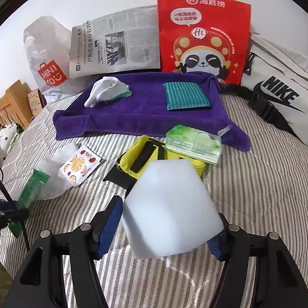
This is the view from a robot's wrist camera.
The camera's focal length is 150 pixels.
what depth is the white sponge block at pixel [170, 210] at
Report lengths in meters. 0.09
What's nearer the camera in this picture, the teal cloth at pixel [187, 95] or the yellow pouch at pixel [142, 156]? yellow pouch
What's the camera depth reading for the tissue pack at pixel [192, 142]? Report lengths in meters. 0.18
What's the z-distance of the fruit-print packet at pixel [80, 165] from the camera? Report lengths in meters. 0.22
Which has the lower depth value, the white glove at pixel [104, 91] or pixel [135, 147]? pixel [135, 147]
